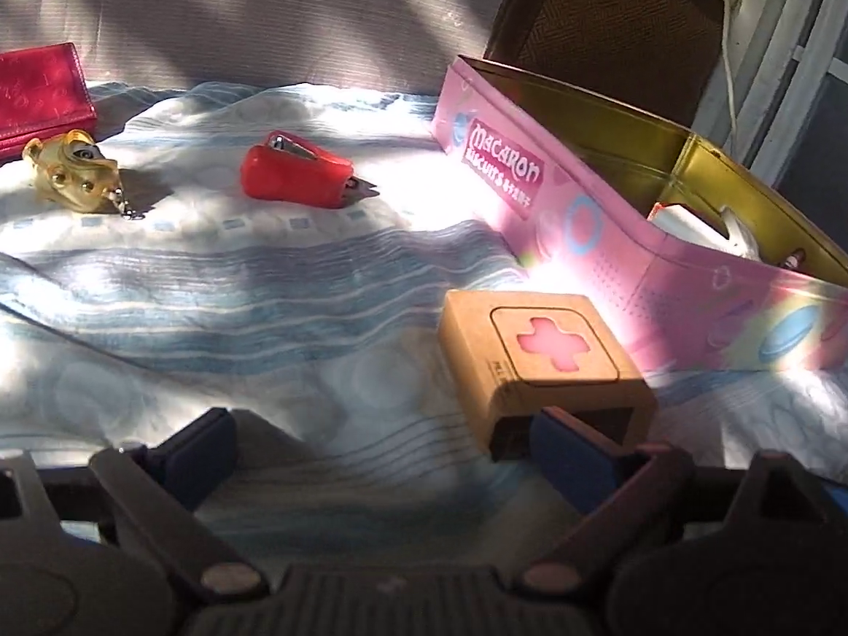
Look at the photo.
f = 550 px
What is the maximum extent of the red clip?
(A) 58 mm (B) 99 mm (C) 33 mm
A

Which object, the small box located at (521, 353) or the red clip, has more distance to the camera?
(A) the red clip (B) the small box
A

